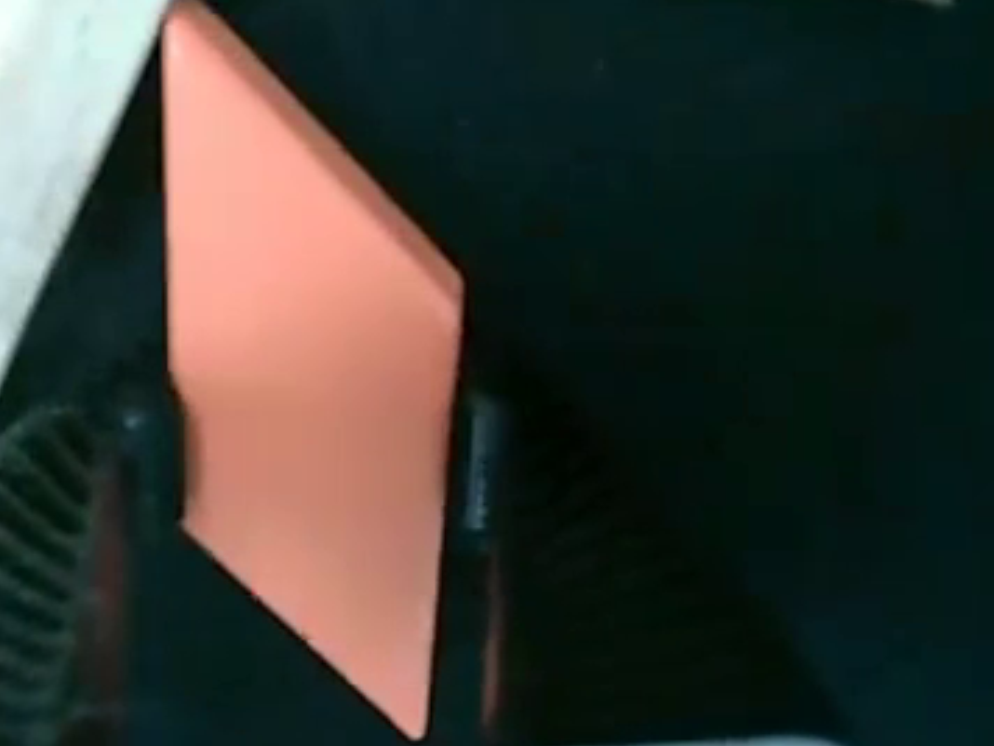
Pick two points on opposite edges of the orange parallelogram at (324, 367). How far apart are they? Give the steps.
Physical size ≈ 2.6 cm
Edge pixels: (170, 371), (458, 364)
Apparent size = sqrt((458 - 170)^2 + (371 - 364)^2) = 288 px
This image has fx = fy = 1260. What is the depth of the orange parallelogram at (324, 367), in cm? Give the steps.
Depth = focal length * physical size / apparent size = 1260 * 2.6 / 288 = 11.4 cm
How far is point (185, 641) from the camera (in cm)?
13.5
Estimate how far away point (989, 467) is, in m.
0.12
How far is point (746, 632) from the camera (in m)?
0.09
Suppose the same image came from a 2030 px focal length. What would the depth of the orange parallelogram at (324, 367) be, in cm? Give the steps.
Depth = focal length * physical size / apparent size = 2030 * 2.6 / 288 = 18.3 cm
